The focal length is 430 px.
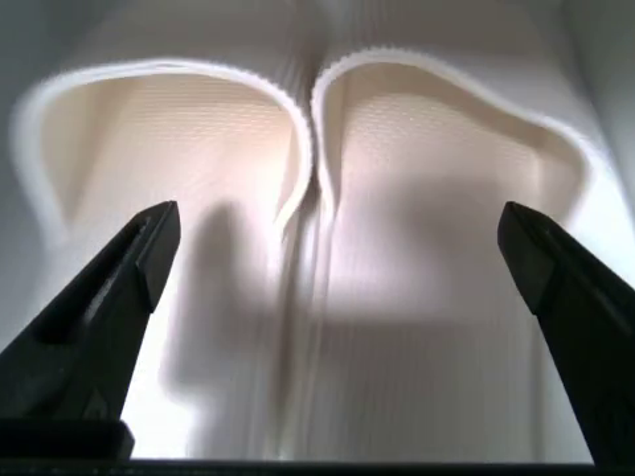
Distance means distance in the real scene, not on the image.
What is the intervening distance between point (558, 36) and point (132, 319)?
0.206 m

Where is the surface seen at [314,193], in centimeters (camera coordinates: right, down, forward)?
(-0.1, -1.5, 14.3)

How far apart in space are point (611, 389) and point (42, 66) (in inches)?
8.54

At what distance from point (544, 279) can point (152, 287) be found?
0.313 feet

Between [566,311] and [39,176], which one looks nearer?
[566,311]

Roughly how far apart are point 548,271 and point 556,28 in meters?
0.147

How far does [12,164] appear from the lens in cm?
15.5

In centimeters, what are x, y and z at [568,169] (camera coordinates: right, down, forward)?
(8.6, -2.3, 14.9)

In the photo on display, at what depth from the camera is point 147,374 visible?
12.1cm

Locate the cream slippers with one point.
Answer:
[315, 265]

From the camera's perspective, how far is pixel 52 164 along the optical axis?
0.134 m

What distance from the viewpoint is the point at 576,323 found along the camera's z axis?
92mm

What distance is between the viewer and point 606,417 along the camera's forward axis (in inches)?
3.27

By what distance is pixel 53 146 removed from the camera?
132mm

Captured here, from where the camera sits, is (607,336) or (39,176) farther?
(39,176)

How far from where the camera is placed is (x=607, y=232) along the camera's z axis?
5.74 inches

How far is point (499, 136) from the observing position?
0.157 m
